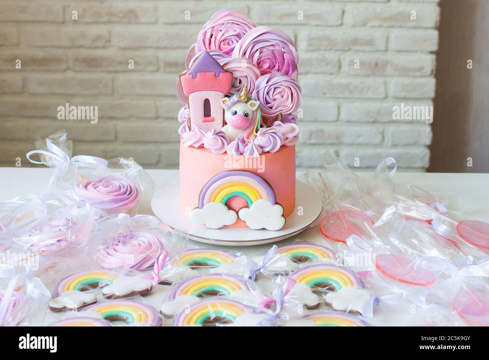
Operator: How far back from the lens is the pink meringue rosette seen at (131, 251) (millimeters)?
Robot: 885 mm
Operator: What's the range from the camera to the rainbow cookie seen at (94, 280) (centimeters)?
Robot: 84.3 cm
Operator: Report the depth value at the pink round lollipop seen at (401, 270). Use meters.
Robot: 0.858 m
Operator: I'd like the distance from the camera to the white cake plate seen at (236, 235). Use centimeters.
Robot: 92.6 cm
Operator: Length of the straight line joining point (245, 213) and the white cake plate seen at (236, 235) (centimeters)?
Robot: 3.2 cm
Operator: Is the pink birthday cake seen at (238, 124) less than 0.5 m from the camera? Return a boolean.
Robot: false
